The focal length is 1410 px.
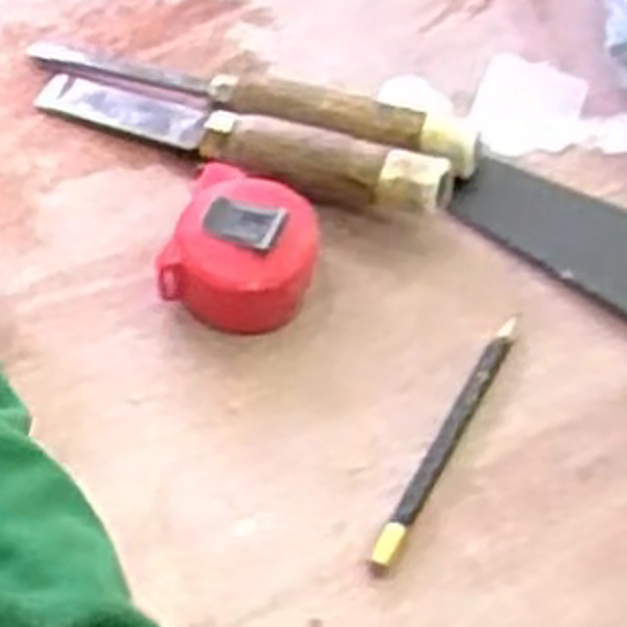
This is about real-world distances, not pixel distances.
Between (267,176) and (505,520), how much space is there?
0.185m

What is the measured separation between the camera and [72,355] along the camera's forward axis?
1.979ft

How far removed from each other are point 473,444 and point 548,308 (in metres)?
0.081

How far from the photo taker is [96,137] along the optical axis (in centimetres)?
67.8

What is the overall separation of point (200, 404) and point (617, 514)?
17.4 cm

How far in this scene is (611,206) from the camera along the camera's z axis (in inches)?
26.31

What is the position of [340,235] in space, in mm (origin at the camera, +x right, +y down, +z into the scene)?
(13, -36, 654)

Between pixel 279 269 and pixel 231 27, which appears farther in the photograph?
pixel 231 27

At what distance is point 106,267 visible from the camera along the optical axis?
635 mm

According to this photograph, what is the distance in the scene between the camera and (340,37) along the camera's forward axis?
730 mm

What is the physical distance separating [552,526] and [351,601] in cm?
8.7

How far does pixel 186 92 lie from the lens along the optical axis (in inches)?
26.90

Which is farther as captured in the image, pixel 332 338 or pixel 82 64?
pixel 82 64

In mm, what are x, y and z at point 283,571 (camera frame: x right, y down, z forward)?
(-12, 99, 560)

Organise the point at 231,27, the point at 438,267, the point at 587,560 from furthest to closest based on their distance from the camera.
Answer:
the point at 231,27 > the point at 438,267 > the point at 587,560

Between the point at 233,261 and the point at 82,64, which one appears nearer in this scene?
the point at 233,261

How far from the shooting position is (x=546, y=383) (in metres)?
0.613

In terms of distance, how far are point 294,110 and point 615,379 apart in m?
0.193

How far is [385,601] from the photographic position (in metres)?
0.556

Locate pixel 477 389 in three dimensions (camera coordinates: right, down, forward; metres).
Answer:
(0.069, 0.032, 0.606)

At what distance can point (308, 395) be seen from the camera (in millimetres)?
601

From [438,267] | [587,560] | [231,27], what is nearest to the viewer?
[587,560]

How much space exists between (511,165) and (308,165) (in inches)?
4.37
